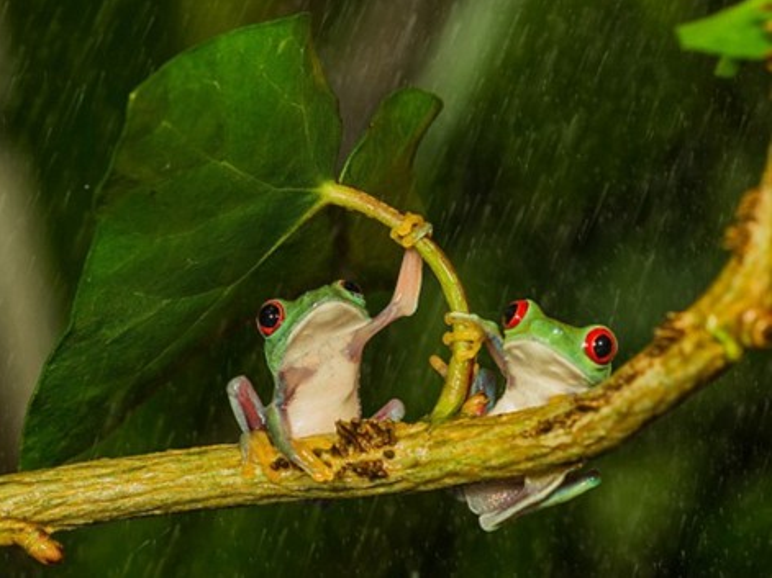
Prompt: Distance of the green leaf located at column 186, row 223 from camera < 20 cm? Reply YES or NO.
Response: NO

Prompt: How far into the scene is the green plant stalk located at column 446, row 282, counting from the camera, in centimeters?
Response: It's 50.7 cm away.

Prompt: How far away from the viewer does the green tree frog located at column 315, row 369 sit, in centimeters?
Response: That's 55.6 cm.

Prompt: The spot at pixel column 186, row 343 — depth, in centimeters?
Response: About 53.7 cm.

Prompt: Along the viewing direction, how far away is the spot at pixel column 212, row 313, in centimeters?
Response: Depth: 53.5 cm.

